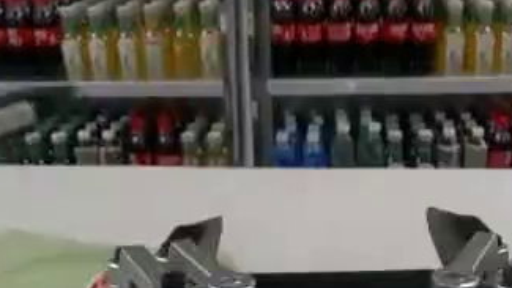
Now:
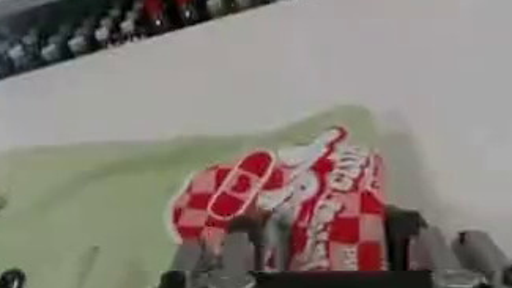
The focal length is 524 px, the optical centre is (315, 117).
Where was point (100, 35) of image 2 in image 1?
[81, 135]
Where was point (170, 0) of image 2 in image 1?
[152, 124]
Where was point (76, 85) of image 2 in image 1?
[52, 186]
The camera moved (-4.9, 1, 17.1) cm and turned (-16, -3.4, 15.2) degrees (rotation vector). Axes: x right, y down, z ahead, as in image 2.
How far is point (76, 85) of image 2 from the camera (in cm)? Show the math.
Match in image 1: (52, 186)
Lens distortion: small
Without the rotation = (52, 186) rotated by (16, 3.4, -15.2) degrees = (100, 101)
Parallax in x = 100 - 76 = 24 px
Pixels from centre = 100 - 315 = -215 px
Depth = (focal length * move right - pixels from centre * move ahead) / parallax = (524 * (-4.9) - (-215) * 17.1) / 24 = (-2567.6 - (-3676.5)) / 24 = 1108.9 / 24 = 46.2 cm
